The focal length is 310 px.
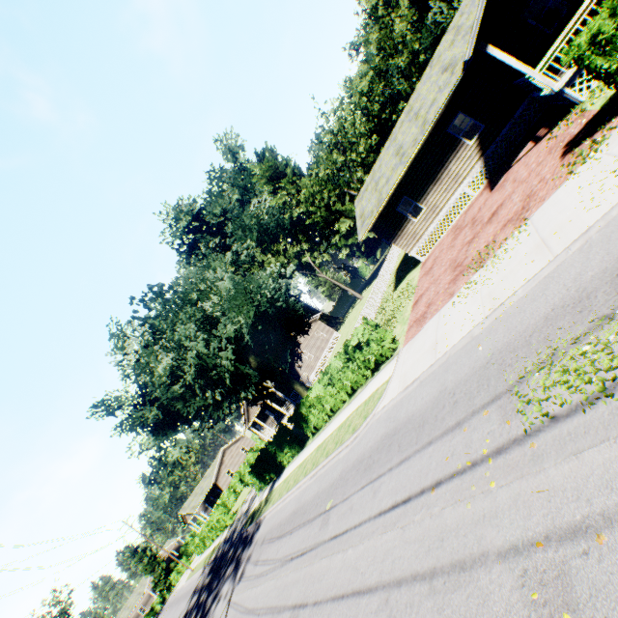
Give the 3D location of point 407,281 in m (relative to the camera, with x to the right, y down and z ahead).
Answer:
(7.18, -2.02, 22.64)

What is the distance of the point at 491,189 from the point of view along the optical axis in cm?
1594

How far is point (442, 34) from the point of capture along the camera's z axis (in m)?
40.6

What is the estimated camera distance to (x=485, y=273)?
1019 centimetres

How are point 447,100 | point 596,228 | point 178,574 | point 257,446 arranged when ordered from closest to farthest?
point 596,228
point 447,100
point 257,446
point 178,574

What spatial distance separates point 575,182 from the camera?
818 cm

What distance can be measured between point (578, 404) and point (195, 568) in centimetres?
5406

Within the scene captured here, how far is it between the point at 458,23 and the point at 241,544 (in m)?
35.7

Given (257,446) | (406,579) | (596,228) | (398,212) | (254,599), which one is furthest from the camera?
(257,446)

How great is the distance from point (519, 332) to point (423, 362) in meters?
4.20

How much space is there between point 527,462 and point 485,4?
48.6 feet

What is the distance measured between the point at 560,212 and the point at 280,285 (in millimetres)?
15708

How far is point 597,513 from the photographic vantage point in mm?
3455

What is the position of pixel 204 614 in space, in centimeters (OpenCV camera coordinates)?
(-665, 1941, 1962)

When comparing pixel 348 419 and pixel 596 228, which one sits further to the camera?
pixel 348 419

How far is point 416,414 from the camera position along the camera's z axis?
348 inches

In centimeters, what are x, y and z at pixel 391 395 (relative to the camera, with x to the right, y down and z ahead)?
(310, 325, 1162)

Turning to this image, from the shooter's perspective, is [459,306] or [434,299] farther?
[434,299]

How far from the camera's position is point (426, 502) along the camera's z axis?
20.4ft

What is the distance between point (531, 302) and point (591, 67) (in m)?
6.35

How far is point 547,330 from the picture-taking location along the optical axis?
5.89m

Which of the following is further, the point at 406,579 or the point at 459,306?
the point at 459,306

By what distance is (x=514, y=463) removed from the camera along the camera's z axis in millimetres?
4859
